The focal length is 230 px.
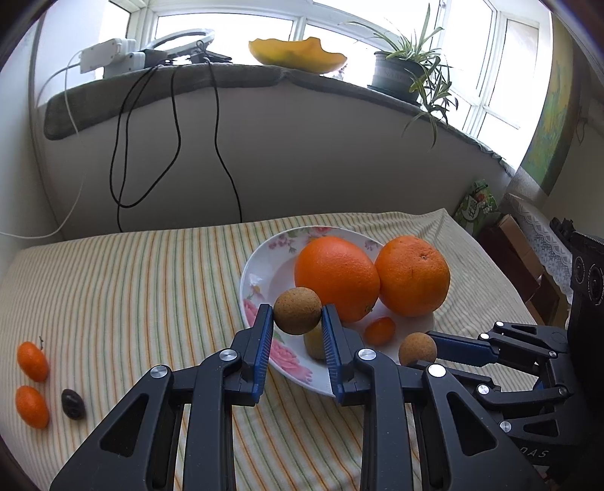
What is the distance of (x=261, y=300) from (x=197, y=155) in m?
0.28

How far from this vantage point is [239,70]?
26.3cm

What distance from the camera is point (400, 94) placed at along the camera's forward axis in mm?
405

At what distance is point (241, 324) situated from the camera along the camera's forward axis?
0.615 feet

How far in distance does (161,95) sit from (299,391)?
400 mm

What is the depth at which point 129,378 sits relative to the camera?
0.12m

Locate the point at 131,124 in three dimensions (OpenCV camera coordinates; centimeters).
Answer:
(-25.3, -19.3, 24.7)

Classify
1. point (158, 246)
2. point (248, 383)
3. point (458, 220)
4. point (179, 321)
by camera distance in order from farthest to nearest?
1. point (458, 220)
2. point (158, 246)
3. point (179, 321)
4. point (248, 383)

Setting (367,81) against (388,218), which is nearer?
(388,218)

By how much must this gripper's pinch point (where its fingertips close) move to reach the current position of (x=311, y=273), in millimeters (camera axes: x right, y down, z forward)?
(10, -18, 44)

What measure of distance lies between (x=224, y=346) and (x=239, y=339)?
0.311 feet

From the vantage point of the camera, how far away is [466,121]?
133.7cm

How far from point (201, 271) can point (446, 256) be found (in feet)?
1.16

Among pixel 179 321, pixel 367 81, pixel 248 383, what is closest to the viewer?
pixel 248 383

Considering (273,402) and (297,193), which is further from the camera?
(297,193)

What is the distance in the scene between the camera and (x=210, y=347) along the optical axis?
16.6 centimetres

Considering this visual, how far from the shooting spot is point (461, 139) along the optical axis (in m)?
0.49

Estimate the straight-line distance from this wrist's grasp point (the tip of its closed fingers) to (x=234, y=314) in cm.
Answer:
8.6

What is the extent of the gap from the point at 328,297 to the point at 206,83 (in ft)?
1.09

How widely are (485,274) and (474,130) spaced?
188.4 centimetres

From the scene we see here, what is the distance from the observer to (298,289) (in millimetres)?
121

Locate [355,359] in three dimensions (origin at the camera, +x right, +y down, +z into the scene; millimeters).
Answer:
(21, 40, 77)

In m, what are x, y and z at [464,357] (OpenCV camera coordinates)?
(0.112, 0.072, 0.114)

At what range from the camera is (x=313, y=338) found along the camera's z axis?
0.16 meters

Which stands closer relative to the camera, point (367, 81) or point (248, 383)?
point (248, 383)

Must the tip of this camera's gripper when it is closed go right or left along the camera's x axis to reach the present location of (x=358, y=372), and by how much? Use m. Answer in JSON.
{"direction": "right", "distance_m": 0.022}

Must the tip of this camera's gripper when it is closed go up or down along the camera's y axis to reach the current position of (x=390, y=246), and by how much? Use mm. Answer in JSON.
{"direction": "up", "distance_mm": 39}
